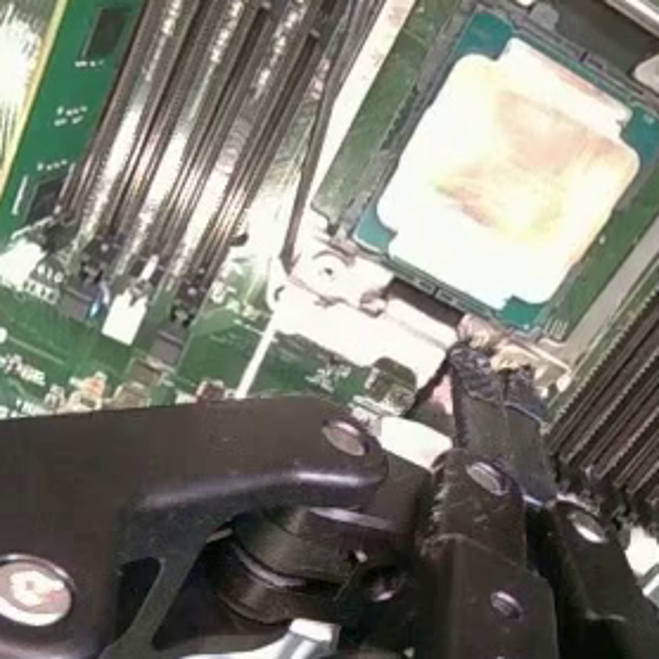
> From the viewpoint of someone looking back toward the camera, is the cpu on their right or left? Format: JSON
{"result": "left"}
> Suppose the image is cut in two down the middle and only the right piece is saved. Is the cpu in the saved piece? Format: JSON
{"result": "yes"}
